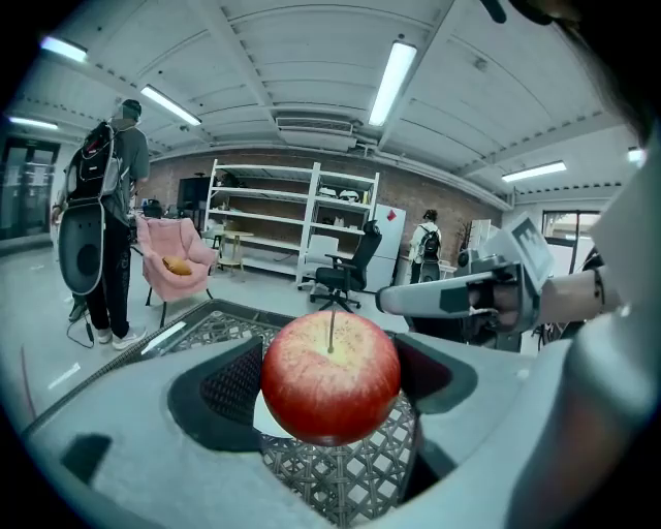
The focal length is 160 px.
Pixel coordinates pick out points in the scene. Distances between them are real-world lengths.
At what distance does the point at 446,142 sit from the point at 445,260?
252.4 cm

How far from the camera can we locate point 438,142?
6.888ft

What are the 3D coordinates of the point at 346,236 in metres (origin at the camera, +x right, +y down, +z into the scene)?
(0.308, -0.498, 3.069)

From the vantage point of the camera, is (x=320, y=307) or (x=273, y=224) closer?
(x=320, y=307)

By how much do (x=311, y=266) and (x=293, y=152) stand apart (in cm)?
250.0

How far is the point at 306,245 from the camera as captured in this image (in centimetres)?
247.3

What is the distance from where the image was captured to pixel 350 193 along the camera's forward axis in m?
2.499

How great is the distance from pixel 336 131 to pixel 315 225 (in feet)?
5.531

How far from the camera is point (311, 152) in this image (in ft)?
9.532

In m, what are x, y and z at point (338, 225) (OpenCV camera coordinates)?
(0.125, -0.612, 2.653)

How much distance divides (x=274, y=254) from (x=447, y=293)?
11.098 feet

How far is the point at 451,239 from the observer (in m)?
3.116

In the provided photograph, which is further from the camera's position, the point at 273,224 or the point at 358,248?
the point at 273,224

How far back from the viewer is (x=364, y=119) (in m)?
2.032

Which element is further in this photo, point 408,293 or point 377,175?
point 377,175

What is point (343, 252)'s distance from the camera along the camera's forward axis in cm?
307.7

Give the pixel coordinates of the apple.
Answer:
[332,377]

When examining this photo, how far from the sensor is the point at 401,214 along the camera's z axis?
2.484 metres
